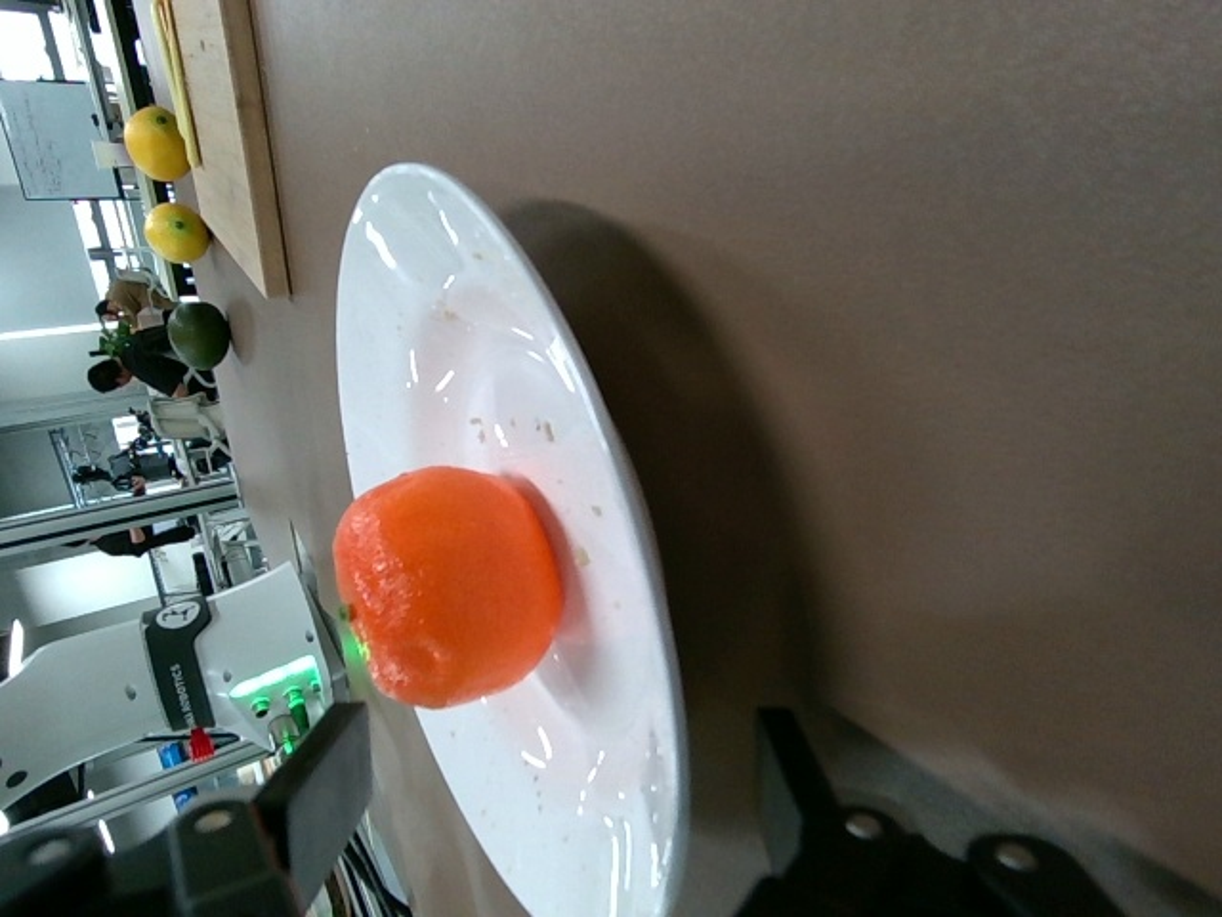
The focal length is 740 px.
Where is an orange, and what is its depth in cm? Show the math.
Pixel: (447, 574)
Endpoints: (408, 474), (492, 692)
Size in pixels = sqrt((492 - 408)^2 + (692 - 474)^2) = 234 px
Actual size ≈ 6.5 cm
Depth = focal length * actual size / size in pixels = 740 * 6.5 / 234 = 20.6 cm
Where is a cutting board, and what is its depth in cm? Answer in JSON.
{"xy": [235, 176], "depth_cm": 50.4}
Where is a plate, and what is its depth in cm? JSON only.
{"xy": [464, 371], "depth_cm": 23.2}
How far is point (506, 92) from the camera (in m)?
0.19
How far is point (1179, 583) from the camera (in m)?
0.09
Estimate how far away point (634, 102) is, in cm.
15.0
